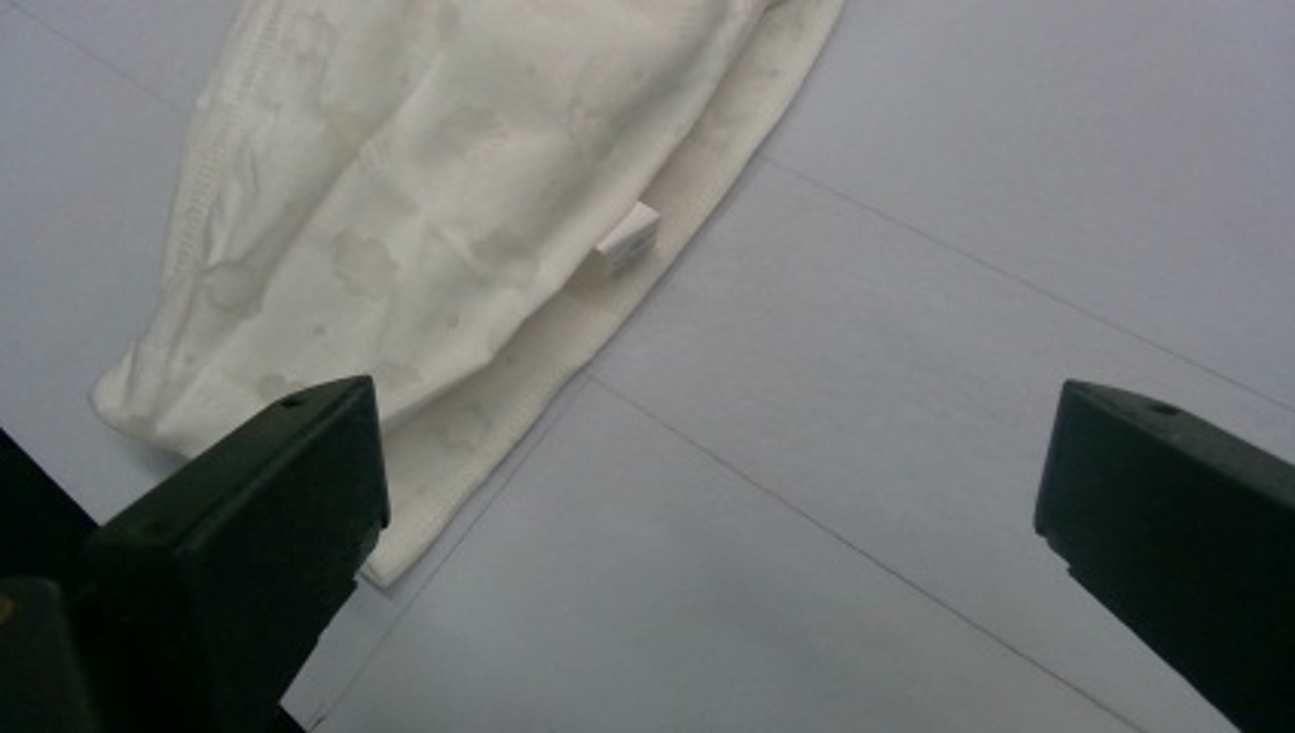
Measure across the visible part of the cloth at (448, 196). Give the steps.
Actual span ≈ 12.9 cm
Opposite edges: (217, 60), (635, 307)
Apparent span = √((635 - 217)² + (307 - 60)²) = 486 px
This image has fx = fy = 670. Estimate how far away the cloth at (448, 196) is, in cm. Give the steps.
Depth = focal length · actual span / apparent span = 670 · 12.9 / 486 = 17.8 cm
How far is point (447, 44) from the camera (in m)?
0.17
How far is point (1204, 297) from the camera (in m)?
0.18
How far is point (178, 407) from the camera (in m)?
0.16
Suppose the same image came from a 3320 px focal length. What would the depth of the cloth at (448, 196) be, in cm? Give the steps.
Depth = focal length · actual span / apparent span = 3320 · 12.9 / 486 = 88.1 cm
